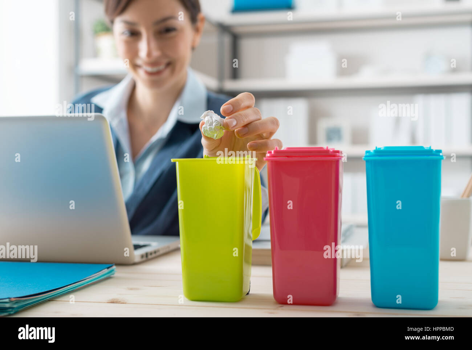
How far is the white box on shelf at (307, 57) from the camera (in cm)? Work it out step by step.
Opposite edges: (285, 60), (336, 60)
True size ≈ 29.7 cm
Size in pixels = 336 - 285 = 51 px
Focal length ≈ 450 px
Depth = focal length × true size / size in pixels = 450 × 29.7 / 51 = 262.1 cm
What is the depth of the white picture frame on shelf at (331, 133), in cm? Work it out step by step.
Opposite edges: (316, 132), (351, 132)
True size ≈ 20.7 cm
Size in pixels = 351 - 316 = 35 px
Depth = focal length × true size / size in pixels = 450 × 20.7 / 35 = 266.1 cm
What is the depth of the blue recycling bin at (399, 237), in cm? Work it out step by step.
Opposite edges: (403, 146), (403, 309)
True size ≈ 19.6 cm
Size in pixels = 309 - 146 = 163 px
Depth = focal length × true size / size in pixels = 450 × 19.6 / 163 = 54.1 cm
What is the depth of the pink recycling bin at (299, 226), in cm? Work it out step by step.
Opposite edges: (303, 146), (303, 305)
True size ≈ 19.8 cm
Size in pixels = 305 - 146 = 159 px
Depth = focal length × true size / size in pixels = 450 × 19.8 / 159 = 56.0 cm
